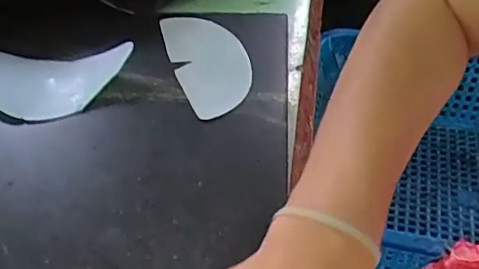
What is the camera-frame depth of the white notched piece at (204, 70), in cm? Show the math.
Opposite edges: (179, 17), (217, 117)
True size parallel to the image plane: about 9.8 cm
Apparent size = sqrt((217 - 179)^2 + (117 - 17)^2) = 107 px
Focal length: about 510 px
Distance = focal length * true size / apparent size = 510 * 9.8 / 107 = 46.7 cm
